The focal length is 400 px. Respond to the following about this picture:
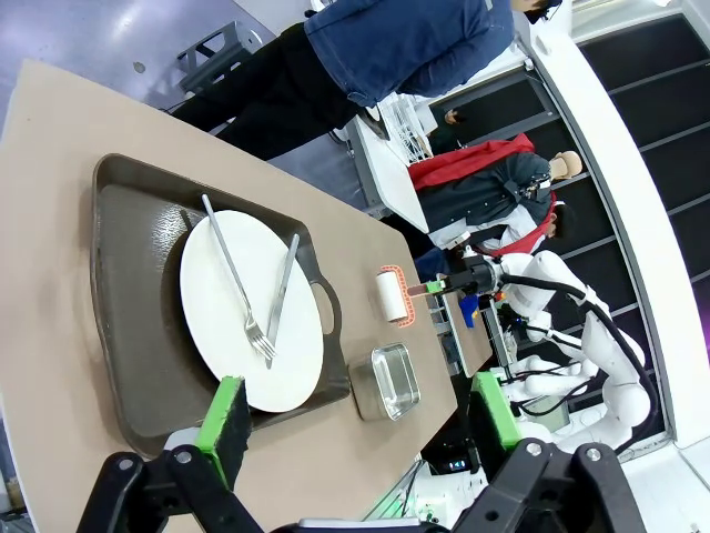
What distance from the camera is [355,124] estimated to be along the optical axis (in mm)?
1364

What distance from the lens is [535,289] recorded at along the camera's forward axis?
888 mm

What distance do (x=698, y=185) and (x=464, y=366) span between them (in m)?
3.937

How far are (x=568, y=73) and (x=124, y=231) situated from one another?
5.315 meters

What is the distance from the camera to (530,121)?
4464 mm

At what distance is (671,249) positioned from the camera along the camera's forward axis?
11.463ft

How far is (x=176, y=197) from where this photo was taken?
42.7cm

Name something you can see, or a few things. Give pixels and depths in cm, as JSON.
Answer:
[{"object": "tray", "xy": [122, 278], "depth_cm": 33.7}]

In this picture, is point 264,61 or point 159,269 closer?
point 159,269

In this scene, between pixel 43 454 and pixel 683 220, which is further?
pixel 683 220

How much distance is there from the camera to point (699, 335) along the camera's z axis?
10.640 feet

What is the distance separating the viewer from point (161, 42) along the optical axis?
1629 mm

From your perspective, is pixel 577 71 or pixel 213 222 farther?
pixel 577 71

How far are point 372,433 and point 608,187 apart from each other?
4.493 meters

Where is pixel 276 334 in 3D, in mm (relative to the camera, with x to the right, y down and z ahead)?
(-99, 80, 509)

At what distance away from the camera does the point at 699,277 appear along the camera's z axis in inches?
130.52

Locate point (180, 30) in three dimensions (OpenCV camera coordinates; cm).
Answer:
(-95.6, -133.2, 179.5)

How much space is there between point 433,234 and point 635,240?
314.5 centimetres
